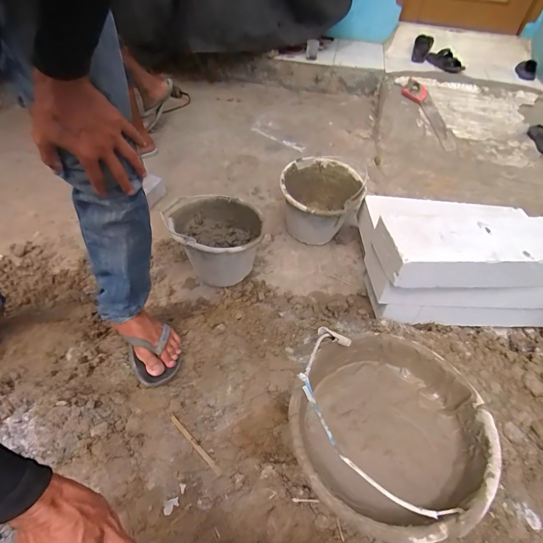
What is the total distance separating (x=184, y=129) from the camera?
5.050 feet

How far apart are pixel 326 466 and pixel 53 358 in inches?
24.71

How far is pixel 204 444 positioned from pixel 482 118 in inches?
67.42

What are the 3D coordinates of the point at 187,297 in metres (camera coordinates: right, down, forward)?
(-0.257, 0.080, 1.033)

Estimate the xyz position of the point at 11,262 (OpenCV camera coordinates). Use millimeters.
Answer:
(-830, -29, 1082)

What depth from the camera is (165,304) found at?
1025 millimetres

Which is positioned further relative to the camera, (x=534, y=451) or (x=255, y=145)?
(x=255, y=145)

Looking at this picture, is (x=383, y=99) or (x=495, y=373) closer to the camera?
(x=495, y=373)

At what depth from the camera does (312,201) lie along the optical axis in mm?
1282

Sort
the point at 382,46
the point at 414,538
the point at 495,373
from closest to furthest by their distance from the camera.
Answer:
1. the point at 414,538
2. the point at 495,373
3. the point at 382,46

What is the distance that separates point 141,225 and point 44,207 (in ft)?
2.804

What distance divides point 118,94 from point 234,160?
0.990 metres

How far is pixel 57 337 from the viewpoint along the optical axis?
80.9cm

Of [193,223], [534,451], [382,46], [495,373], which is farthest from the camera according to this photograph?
[382,46]

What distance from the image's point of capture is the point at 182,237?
93.0 centimetres

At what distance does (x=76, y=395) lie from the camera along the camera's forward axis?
0.641 metres

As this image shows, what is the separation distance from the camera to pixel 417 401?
55.6cm

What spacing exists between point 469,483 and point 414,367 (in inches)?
7.16

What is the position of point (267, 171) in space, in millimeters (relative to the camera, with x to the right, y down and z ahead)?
(-16, -416, 1404)

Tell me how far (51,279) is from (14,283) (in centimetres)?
10.0

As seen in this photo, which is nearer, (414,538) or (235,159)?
(414,538)

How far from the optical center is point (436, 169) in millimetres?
1425

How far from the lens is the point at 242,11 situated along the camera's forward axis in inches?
62.01
